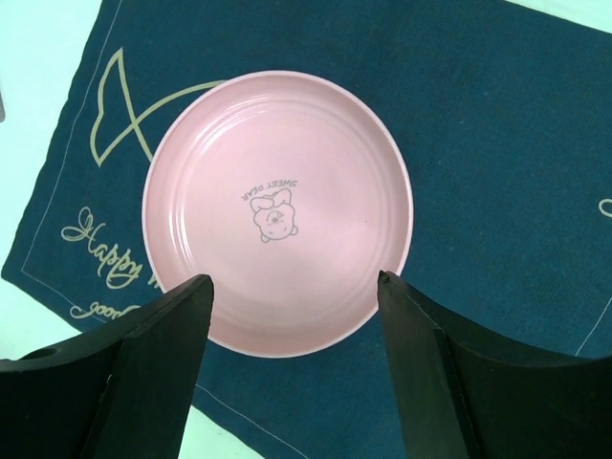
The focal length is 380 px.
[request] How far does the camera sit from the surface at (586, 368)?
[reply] 4.1 cm.
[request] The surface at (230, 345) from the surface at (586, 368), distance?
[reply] 25.4 cm.
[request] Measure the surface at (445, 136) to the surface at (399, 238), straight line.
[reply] 7.6 cm.
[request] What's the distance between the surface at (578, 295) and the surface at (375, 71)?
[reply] 19.7 cm.
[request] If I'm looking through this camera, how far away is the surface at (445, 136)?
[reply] 25.2 cm.
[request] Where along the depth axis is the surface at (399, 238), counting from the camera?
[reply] 24.6 cm.
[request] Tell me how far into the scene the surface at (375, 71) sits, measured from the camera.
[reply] 26.3 cm.
